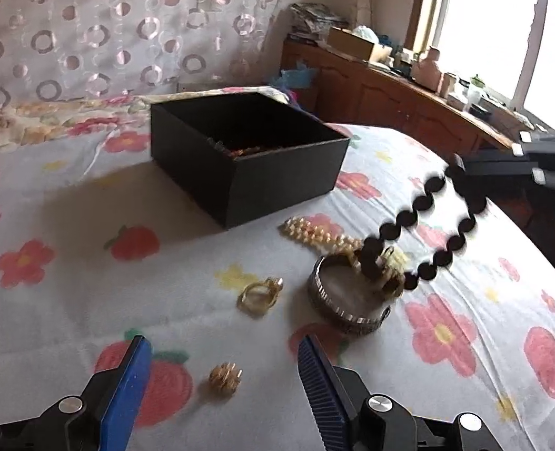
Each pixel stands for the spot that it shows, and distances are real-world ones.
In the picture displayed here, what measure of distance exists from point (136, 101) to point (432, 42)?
184.1cm

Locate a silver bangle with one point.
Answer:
[348,310]

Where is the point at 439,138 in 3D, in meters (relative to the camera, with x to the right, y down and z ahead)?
(0.763, -0.414, 1.337)

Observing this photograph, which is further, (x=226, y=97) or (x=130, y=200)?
(x=226, y=97)

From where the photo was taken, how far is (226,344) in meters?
0.16

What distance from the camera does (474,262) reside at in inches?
10.84

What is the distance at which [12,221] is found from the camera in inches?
7.49

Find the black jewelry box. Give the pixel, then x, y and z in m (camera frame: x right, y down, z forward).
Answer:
(253, 165), at (-0.015, -0.039, 0.207)

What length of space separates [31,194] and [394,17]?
228.3cm

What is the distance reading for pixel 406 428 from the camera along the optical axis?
2.51 inches

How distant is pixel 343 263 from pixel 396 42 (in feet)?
7.03

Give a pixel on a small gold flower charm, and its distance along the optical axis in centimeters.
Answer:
(225,377), 13.9 centimeters

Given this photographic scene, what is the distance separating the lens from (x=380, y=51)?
1.63 meters

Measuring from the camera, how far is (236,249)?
21.7cm

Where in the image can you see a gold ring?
(259,295)

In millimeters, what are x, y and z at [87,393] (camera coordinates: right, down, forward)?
(-52, 47, 70)

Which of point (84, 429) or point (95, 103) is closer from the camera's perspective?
point (84, 429)

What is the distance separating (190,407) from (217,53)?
7.177ft

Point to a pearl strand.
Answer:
[314, 236]

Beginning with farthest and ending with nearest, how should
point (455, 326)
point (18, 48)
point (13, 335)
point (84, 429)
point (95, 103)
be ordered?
1. point (18, 48)
2. point (95, 103)
3. point (455, 326)
4. point (13, 335)
5. point (84, 429)

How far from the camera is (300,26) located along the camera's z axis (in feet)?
6.49

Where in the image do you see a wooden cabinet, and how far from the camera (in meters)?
(395, 102), 1.501 meters

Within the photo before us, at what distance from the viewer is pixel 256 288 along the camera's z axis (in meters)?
0.19
